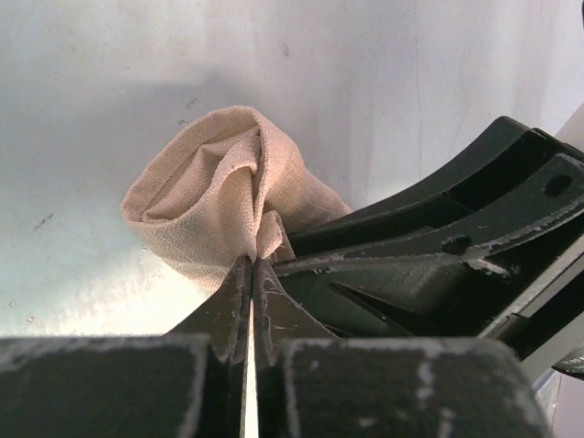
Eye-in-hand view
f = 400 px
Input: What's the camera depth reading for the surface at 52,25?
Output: 117 mm
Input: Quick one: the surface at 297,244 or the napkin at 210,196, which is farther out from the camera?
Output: The surface at 297,244
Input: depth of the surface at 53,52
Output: 118 mm
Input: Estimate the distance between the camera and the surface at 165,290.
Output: 161 mm
